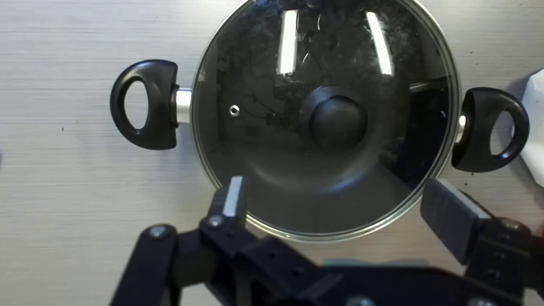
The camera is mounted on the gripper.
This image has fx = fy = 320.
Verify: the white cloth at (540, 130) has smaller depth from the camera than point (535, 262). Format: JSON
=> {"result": false}
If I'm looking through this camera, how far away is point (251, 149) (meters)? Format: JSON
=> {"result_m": 0.323}
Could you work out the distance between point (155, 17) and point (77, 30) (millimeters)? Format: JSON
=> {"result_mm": 94}
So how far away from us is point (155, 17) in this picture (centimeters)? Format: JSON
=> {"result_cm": 38.4}
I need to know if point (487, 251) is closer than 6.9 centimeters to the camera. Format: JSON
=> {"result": false}
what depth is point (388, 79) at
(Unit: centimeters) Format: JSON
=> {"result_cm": 29.8}
